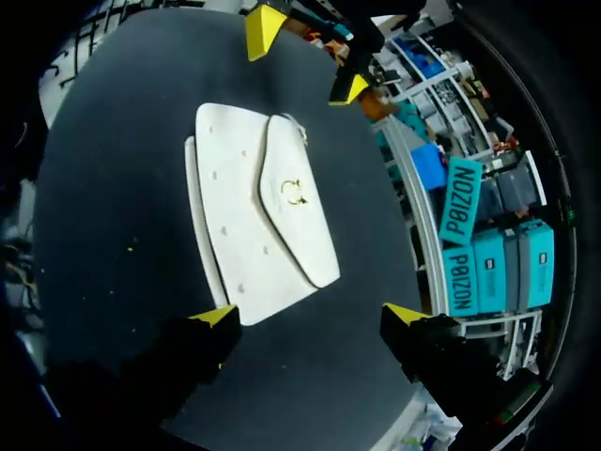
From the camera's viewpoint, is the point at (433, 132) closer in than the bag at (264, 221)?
no
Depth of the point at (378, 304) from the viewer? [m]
Approximately 0.334 metres.
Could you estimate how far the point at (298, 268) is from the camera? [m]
0.178 metres from the camera.
